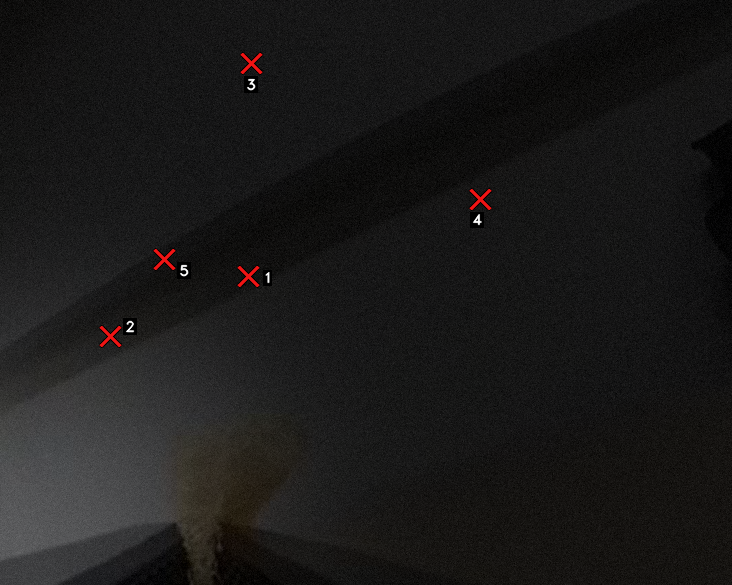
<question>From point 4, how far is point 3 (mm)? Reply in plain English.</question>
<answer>I'd say 640 millimetres.</answer>
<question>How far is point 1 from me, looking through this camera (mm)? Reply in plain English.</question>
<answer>Close to 1000 millimetres.</answer>
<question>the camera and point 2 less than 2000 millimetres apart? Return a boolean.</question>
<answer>true</answer>
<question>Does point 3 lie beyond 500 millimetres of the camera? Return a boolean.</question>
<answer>true</answer>
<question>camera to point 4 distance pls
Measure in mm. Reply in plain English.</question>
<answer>The camera is 989 millimetres from point 4.</answer>
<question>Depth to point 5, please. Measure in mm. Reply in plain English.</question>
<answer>Point 5 sits about 936 millimetres away.</answer>
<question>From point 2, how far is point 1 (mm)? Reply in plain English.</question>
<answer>It's about 460 millimetres.</answer>
